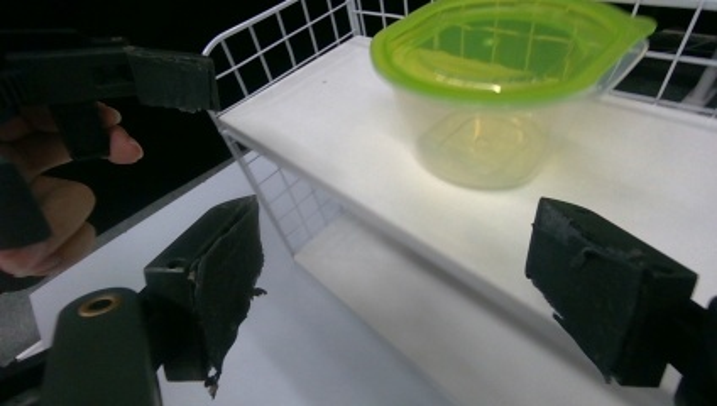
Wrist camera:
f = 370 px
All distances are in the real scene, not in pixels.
As the crow flies, the spot at (x=268, y=367) to the spot at (x=39, y=95) is 285 mm.
The estimated depth of the spot at (x=229, y=286) from the camera is 77 mm.
In camera coordinates, the spot at (x=129, y=249) has a depth of 489 mm.
Relative to the camera, the spot at (x=268, y=367) sits at a depth of 345 mm.
The camera sees the spot at (x=39, y=95) at a depth of 146 mm.
Along the camera's viewing axis, the spot at (x=315, y=366) is 339 mm out.
The spot at (x=660, y=337) lies at roughly 64 mm from the camera.
